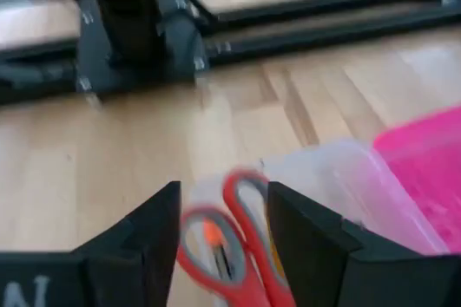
gripper advance to level with the pink lid at (x=435, y=160): 10 centimeters
sideways alignment to the pink lid at (x=435, y=160): 17 centimeters right
